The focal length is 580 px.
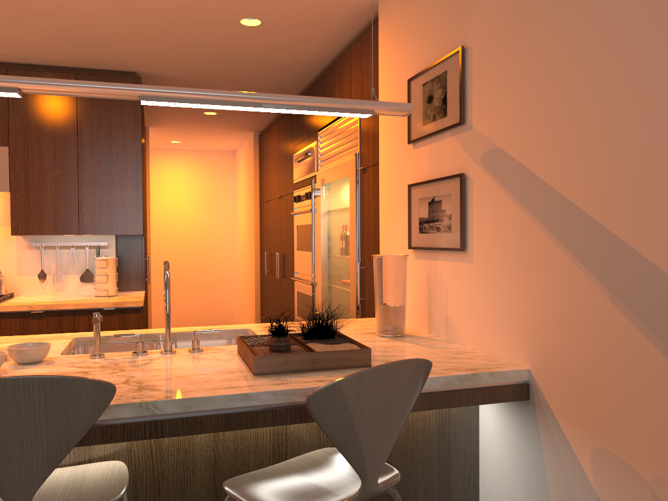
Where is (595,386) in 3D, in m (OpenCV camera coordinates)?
(0.72, 0.37, 1.58)

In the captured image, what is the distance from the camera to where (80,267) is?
4.49m

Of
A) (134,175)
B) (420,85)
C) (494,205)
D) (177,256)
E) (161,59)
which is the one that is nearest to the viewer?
(494,205)

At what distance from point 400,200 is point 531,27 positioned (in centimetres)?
113

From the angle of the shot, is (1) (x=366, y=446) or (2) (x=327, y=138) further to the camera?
(2) (x=327, y=138)

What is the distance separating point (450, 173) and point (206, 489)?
1474 mm

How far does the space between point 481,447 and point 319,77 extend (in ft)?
9.87

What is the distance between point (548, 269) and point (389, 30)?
1690 millimetres

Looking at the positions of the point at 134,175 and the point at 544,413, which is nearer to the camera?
the point at 544,413

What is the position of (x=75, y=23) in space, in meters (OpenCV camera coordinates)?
(-1.50, -1.31, 3.36)

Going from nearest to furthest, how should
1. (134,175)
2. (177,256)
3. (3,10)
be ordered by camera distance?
(3,10)
(134,175)
(177,256)

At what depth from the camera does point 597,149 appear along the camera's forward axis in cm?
156

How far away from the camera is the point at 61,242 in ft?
14.5

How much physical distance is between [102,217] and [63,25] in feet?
4.55

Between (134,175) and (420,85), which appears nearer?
(420,85)

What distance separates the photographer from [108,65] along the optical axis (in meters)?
4.16

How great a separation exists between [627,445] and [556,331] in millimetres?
373

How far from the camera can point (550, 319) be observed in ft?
5.78

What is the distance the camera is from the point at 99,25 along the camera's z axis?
3379 millimetres

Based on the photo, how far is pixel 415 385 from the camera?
4.76ft

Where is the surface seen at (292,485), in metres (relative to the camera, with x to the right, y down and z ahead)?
(-0.11, 0.64, 1.57)

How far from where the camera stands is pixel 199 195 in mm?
8190

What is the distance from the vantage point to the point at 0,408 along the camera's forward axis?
1247 mm
